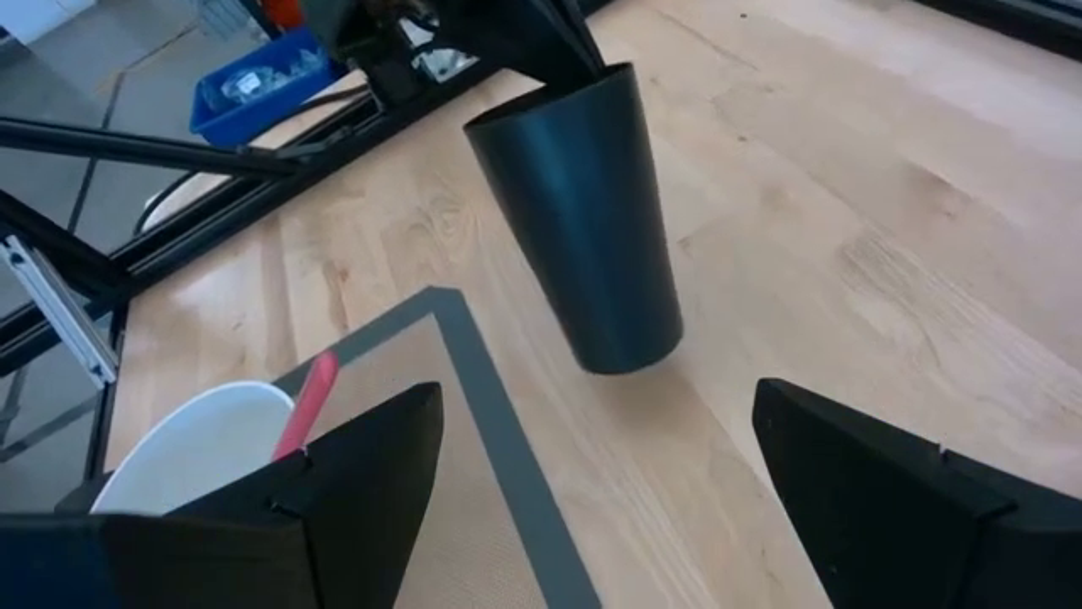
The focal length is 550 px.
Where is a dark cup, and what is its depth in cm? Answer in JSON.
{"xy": [562, 142], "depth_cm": 20.8}
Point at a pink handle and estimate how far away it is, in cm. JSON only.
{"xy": [325, 364], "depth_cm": 25.3}
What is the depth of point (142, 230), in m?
0.59
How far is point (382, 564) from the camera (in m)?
0.08
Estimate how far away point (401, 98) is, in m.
0.54
